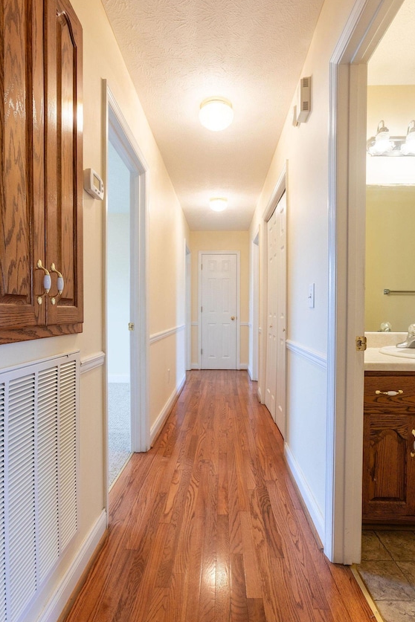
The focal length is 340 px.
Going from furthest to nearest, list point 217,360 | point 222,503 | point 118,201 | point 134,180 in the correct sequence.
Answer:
point 217,360 → point 118,201 → point 134,180 → point 222,503

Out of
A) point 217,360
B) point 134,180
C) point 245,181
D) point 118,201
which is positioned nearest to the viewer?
point 134,180

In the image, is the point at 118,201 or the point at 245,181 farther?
the point at 118,201

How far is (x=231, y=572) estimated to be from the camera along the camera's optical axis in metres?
1.31

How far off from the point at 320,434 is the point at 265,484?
659mm

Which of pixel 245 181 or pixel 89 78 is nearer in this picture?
pixel 89 78

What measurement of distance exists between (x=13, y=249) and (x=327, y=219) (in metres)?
1.18

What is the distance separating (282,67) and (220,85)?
394 millimetres

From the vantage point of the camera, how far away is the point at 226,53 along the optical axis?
6.07 ft

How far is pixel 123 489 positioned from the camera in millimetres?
1962

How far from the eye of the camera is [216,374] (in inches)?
219

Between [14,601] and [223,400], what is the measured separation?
311cm

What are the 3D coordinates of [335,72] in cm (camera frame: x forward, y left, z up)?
(135, -51, 94)

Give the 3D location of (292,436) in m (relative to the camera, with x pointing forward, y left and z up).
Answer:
(2.21, -0.56, -0.82)

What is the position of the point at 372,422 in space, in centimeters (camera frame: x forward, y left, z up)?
(148, -73, -49)

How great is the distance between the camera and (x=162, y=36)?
174cm

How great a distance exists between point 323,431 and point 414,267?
120cm

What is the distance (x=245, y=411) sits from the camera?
137 inches

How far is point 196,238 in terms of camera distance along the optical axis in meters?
6.01

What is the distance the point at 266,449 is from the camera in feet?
8.22

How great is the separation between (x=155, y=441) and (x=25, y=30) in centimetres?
249

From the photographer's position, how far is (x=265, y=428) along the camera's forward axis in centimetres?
297

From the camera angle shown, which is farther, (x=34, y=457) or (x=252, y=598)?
(x=252, y=598)
